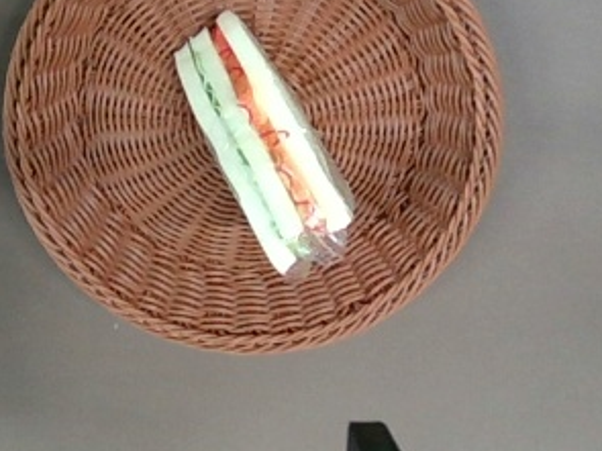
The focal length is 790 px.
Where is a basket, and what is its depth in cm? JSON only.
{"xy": [80, 158], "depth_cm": 51.3}
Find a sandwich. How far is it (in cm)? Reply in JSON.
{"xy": [262, 152], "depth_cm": 42.6}
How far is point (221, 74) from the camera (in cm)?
44.9
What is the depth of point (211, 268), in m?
0.541
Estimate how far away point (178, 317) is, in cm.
52.0
